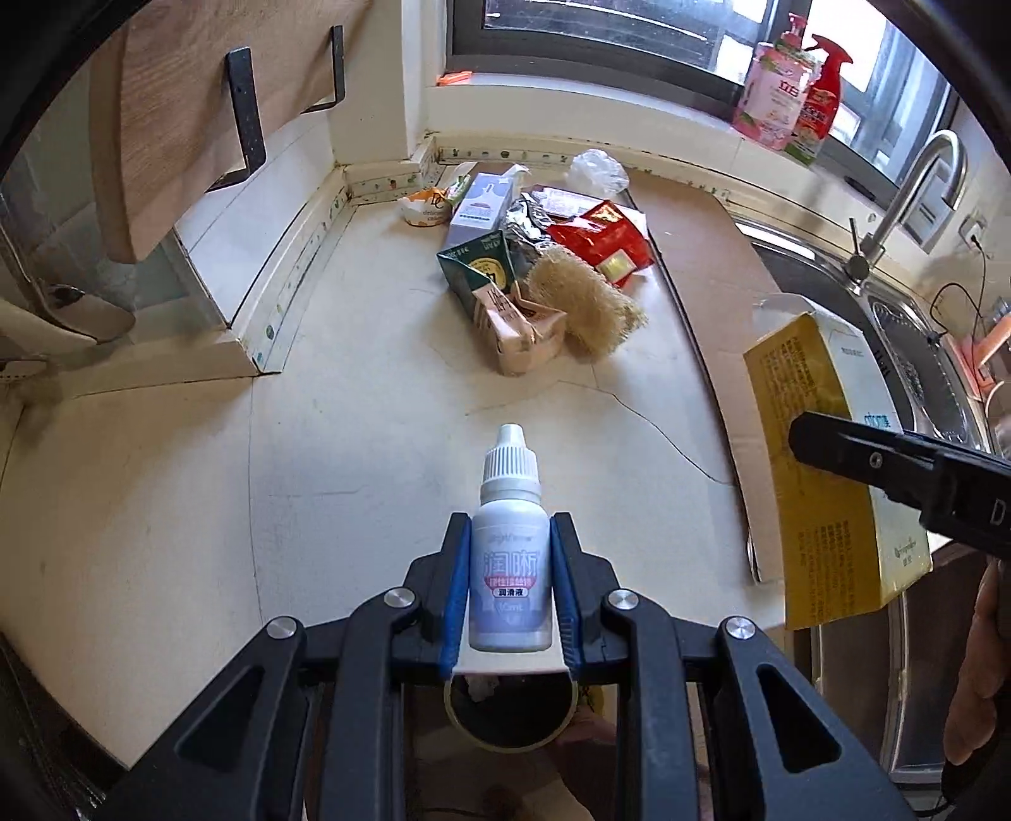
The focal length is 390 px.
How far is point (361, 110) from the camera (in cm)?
28.5
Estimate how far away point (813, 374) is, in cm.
10.9
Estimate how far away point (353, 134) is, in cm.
31.0
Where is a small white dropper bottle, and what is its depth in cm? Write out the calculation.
Pixel: (510, 556)
Endpoints: (471, 538), (550, 538)
Size in pixels = 550 − 471 = 79 px
Physical size ≈ 2.2 cm
Depth = focal length × physical size ÷ size in pixels = 390 × 2.2 ÷ 79 = 10.9 cm
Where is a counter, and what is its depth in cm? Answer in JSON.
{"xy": [189, 505], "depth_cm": 19.5}
